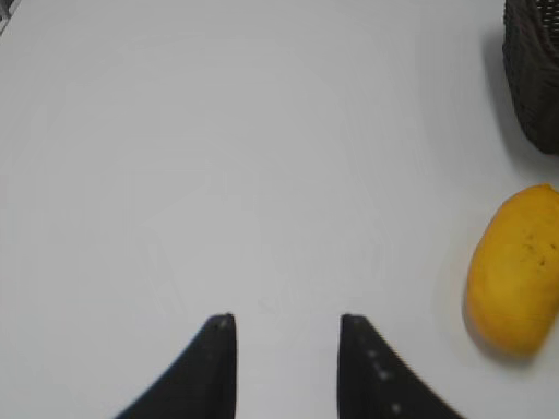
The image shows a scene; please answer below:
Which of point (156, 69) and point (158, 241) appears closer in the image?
point (158, 241)

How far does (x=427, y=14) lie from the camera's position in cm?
56.0

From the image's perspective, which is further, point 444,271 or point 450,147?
point 450,147

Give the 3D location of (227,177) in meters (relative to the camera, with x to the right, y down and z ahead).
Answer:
(-0.042, -0.026, 0.434)

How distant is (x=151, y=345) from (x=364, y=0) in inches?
16.73

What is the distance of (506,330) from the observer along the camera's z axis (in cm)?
31.6

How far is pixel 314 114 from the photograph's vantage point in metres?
0.475

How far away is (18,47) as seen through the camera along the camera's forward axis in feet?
1.766

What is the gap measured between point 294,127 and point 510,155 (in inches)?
7.04

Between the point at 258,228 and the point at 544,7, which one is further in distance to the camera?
the point at 544,7

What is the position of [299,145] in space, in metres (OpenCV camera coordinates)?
(0.017, -0.054, 0.452)

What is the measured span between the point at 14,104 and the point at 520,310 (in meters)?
0.446

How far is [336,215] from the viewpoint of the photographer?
0.407m

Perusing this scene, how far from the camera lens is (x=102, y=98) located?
0.493 metres

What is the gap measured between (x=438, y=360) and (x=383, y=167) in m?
0.163

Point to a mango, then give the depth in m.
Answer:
(526, 267), 0.326 m

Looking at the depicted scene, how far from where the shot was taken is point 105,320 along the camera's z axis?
0.359 meters

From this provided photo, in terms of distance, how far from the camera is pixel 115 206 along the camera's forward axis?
1.369 feet
